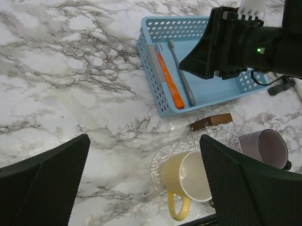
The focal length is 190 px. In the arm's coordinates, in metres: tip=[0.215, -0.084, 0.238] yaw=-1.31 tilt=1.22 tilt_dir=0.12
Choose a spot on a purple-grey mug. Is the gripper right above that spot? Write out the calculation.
Purple-grey mug: pixel (264, 148)
Spot straight below the gripper: (106, 160)
Gap right in the picture: about 0.365 m
Gap up in the picture: about 0.032 m
Picture right, in the arm's axes = (cos(yaw), sin(yaw)) = (cos(-1.31), sin(-1.31)) = (0.258, -0.966)
Picture up, in the arm's axes = (-sin(yaw), cos(yaw)) = (0.966, 0.258)
Move = gap right * picture right + gap up * picture up = 0.365 * (0.258, -0.966) + 0.032 * (0.966, 0.258) = (0.125, -0.344) m
New position = tip + move = (0.215, -0.084) + (0.125, -0.344) = (0.340, -0.428) m
Length of the move = sqrt(0.125^2 + (-0.344)^2) = 0.366 m
Lined up (within 0.02 m)? 0.366 >= 0.02, so no
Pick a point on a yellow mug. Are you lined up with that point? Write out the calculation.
Yellow mug: pixel (186, 181)
Spot straight below the gripper: (106, 160)
Gap right in the picture: about 0.161 m
Gap up in the picture: about -0.040 m
Picture right, in the arm's axes = (cos(yaw), sin(yaw)) = (cos(-1.31), sin(-1.31)) = (0.258, -0.966)
Picture up, in the arm's axes = (-sin(yaw), cos(yaw)) = (0.966, 0.258)
Move = gap right * picture right + gap up * picture up = 0.161 * (0.258, -0.966) + (-0.040) * (0.966, 0.258) = (0.003, -0.166) m
New position = tip + move = (0.215, -0.084) + (0.003, -0.166) = (0.218, -0.250) m
Length of the move = sqrt(0.003^2 + (-0.166)^2) = 0.166 m
Lined up (within 0.02 m)? 0.166 >= 0.02, so no
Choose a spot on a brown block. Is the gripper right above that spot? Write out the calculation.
Brown block: pixel (211, 122)
Spot straight below the gripper: (106, 160)
Gap right in the picture: about 0.191 m
Gap up in the picture: about 0.073 m
Picture right, in the arm's axes = (cos(yaw), sin(yaw)) = (cos(-1.31), sin(-1.31)) = (0.258, -0.966)
Picture up, in the arm's axes = (-sin(yaw), cos(yaw)) = (0.966, 0.258)
Move = gap right * picture right + gap up * picture up = 0.191 * (0.258, -0.966) + 0.073 * (0.966, 0.258) = (0.120, -0.166) m
New position = tip + move = (0.215, -0.084) + (0.120, -0.166) = (0.335, -0.250) m
Length of the move = sqrt(0.120^2 + (-0.166)^2) = 0.205 m
Lined up (within 0.02 m)? 0.205 >= 0.02, so no
